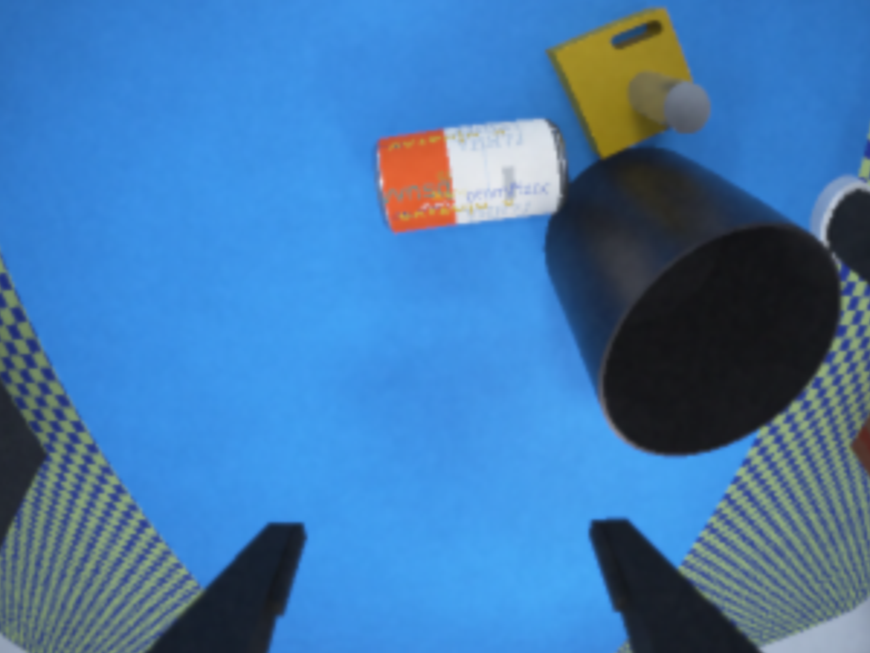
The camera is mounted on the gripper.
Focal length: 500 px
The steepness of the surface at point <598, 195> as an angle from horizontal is 88°.
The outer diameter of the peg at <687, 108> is 3cm.
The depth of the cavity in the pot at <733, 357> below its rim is 16cm.
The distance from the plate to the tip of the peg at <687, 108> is 6cm.
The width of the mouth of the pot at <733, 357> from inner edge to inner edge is 17cm.
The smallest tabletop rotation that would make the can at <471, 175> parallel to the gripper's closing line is 7°.
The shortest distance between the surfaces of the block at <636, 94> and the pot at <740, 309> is 1cm.
